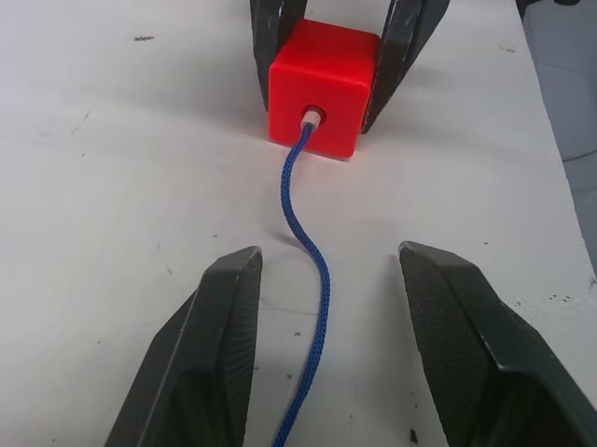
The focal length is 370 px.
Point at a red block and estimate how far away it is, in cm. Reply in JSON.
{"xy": [324, 65], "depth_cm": 10.4}
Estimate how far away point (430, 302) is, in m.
0.08
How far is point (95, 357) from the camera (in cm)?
8.5
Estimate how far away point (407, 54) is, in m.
0.11
